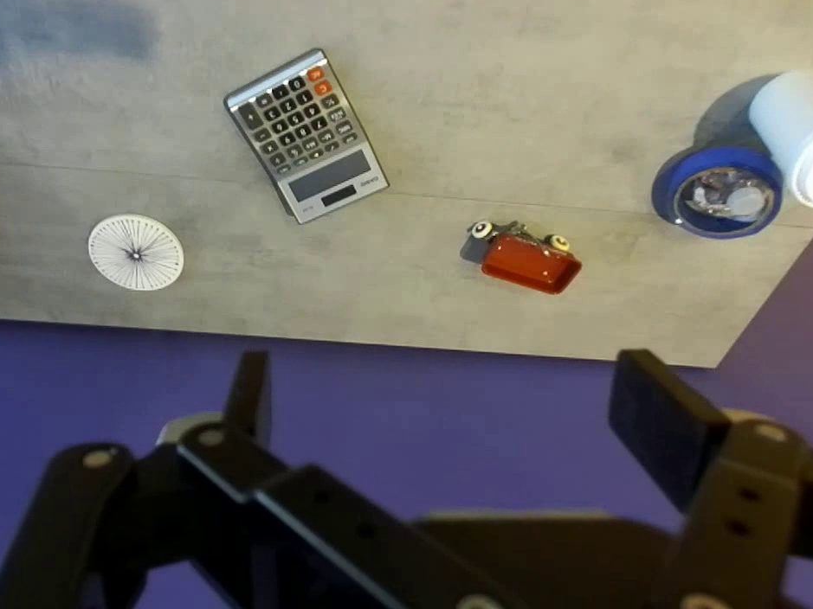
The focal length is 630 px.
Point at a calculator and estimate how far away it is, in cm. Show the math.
Position in the image: (293, 114)
Edges: (271, 72), (342, 206)
Span in the image = sqrt((342 - 271)**2 + (206 - 72)**2) = 152 px
Physical span ~ 14.3 cm
Depth = focal length * physical span / span in the image = 630 * 14.3 / 152 = 59.3 cm
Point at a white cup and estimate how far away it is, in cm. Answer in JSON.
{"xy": [809, 114], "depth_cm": 51.4}
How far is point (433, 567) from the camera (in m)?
0.075
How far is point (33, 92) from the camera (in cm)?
58.7
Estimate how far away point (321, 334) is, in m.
0.792
